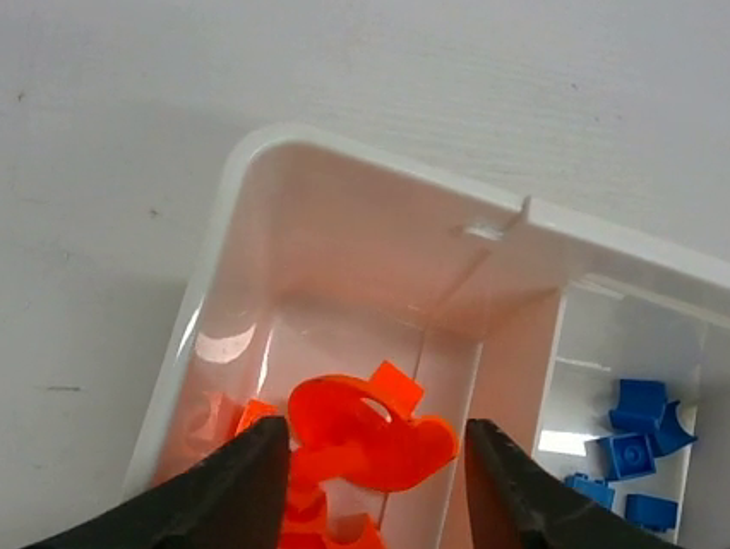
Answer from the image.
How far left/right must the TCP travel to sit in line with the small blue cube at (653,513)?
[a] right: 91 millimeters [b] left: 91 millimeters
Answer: a
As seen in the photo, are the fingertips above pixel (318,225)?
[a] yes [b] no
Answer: b
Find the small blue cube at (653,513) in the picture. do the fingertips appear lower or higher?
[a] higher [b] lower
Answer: a
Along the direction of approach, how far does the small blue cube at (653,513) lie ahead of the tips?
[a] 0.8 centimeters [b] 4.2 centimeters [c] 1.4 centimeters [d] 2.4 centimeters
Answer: d
